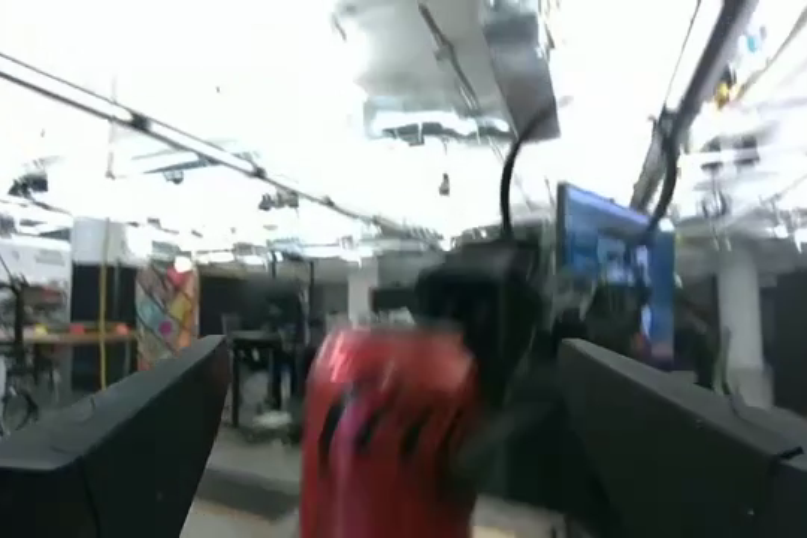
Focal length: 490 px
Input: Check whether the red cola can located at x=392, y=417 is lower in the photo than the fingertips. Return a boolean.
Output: true
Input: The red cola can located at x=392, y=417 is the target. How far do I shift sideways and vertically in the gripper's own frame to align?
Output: 0.003 m to the right and 0.043 m down
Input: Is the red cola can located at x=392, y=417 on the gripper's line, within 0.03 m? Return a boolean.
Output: false
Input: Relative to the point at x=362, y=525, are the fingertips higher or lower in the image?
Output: higher
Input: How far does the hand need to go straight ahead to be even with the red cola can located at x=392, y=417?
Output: 0.036 m
